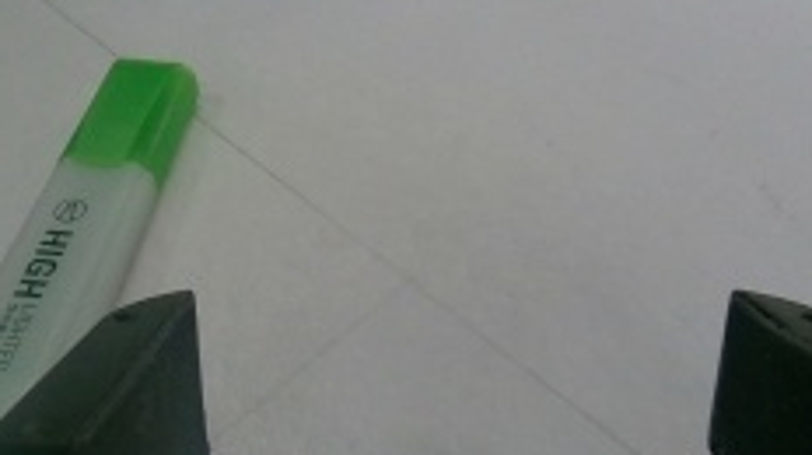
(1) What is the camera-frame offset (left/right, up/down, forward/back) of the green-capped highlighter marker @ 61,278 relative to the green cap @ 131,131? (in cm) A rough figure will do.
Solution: left 0 cm, then down 4 cm, then back 3 cm
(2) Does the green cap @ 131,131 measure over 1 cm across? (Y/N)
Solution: Y
